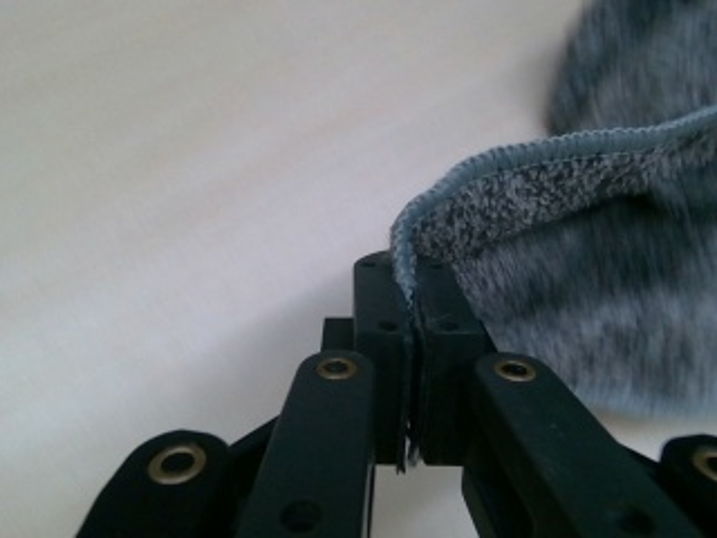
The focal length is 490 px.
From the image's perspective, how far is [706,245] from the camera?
14.5 cm

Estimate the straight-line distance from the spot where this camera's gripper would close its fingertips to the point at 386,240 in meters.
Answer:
0.046

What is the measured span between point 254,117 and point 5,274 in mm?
95

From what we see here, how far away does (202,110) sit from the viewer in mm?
178

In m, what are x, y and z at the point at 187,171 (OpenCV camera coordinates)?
(-0.058, -0.033, 0.165)

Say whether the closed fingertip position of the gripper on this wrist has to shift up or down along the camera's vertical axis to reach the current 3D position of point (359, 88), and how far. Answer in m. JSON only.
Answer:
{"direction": "up", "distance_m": 0.077}

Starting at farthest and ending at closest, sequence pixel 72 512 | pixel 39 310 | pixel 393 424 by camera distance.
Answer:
pixel 39 310 > pixel 72 512 > pixel 393 424

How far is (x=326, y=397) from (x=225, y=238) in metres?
0.101

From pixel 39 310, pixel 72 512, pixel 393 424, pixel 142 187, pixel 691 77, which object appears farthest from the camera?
pixel 691 77

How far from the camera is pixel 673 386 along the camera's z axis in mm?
126

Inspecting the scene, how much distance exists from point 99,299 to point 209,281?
32mm

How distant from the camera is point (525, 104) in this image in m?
0.186

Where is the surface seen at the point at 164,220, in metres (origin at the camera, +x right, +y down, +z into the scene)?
(-0.062, -0.016, 0.156)

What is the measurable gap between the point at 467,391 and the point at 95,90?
0.178 meters

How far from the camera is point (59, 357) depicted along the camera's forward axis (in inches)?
5.31

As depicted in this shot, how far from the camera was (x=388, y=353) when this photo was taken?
78mm

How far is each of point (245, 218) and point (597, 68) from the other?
147 mm

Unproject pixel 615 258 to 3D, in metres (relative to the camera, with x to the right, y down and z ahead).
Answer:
(0.074, -0.003, 0.140)

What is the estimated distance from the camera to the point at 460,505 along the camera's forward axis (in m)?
0.122

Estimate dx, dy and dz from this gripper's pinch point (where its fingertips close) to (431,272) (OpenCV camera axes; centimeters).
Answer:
(0.5, -0.7, -1.9)

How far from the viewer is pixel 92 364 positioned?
0.442 feet

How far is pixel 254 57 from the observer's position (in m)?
0.192

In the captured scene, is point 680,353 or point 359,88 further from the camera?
point 359,88

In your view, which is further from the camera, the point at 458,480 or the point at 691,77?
the point at 691,77

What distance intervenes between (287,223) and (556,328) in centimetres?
8.6

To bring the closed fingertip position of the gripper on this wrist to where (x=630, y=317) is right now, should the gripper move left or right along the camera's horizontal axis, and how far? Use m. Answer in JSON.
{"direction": "right", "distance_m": 0.065}

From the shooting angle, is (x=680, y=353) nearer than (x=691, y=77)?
Yes
